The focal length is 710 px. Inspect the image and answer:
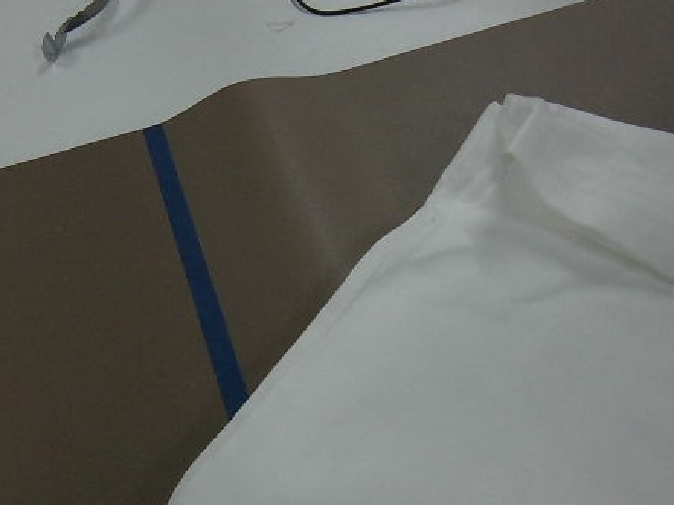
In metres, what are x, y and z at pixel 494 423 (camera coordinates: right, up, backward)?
(0.058, -0.064, -0.269)

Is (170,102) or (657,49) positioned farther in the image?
(170,102)

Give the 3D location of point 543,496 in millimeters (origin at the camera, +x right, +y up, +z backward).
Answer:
(72, -85, -254)

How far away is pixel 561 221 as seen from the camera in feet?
1.048

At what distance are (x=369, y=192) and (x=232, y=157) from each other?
0.226ft

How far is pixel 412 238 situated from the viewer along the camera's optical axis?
1.021ft

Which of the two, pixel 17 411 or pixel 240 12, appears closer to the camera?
pixel 17 411

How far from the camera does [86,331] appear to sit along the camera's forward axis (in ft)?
0.955

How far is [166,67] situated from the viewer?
53.2cm

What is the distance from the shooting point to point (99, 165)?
0.341 metres

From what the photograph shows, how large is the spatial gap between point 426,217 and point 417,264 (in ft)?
0.077

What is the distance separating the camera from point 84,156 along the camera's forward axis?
344 millimetres

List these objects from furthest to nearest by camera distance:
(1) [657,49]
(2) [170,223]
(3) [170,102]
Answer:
(3) [170,102]
(1) [657,49]
(2) [170,223]

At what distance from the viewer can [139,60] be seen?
0.537 metres

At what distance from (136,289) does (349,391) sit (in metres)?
0.103

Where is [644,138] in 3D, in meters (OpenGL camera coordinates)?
(0.143, 0.053, -0.343)

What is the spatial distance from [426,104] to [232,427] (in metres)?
0.191

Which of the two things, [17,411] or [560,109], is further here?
[560,109]

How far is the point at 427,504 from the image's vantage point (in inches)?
9.96

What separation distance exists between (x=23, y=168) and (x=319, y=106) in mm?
151

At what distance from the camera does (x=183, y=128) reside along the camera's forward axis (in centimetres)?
35.1

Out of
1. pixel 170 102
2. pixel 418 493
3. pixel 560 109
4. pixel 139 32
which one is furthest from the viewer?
pixel 139 32

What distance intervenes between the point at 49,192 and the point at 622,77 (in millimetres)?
289
